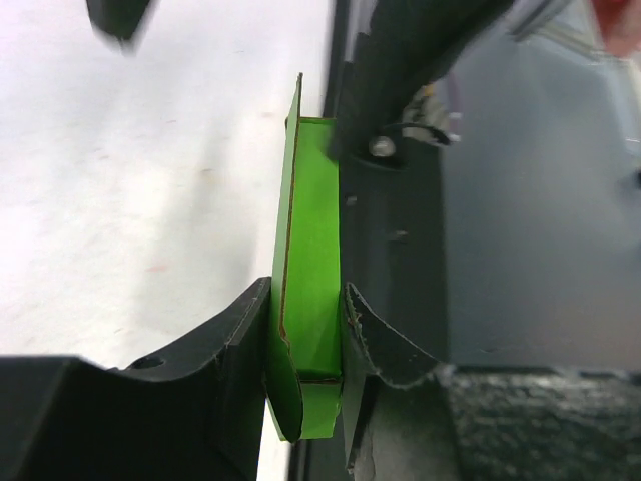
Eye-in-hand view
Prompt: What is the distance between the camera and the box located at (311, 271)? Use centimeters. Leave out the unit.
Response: 13.7

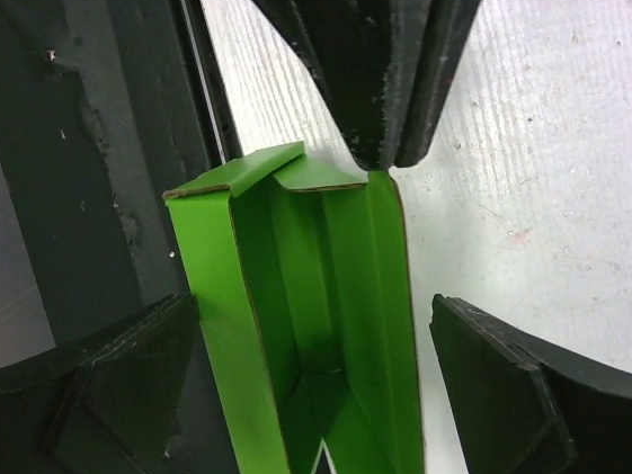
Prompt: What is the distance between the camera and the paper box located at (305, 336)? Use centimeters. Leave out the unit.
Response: 23.2

